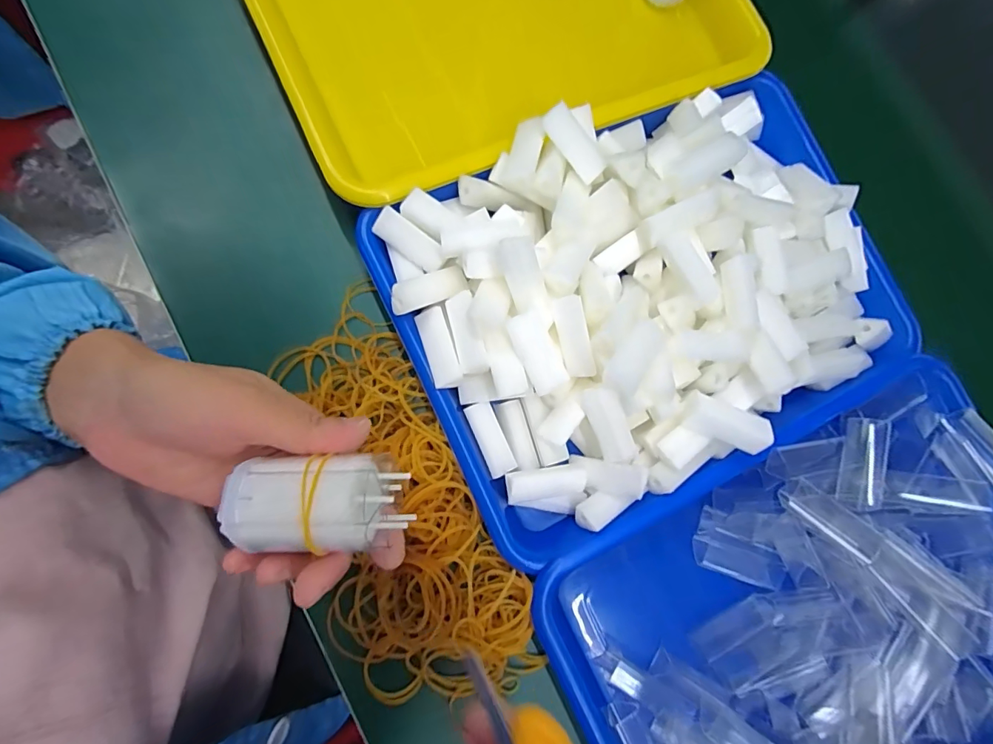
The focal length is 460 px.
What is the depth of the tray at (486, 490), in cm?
29.0
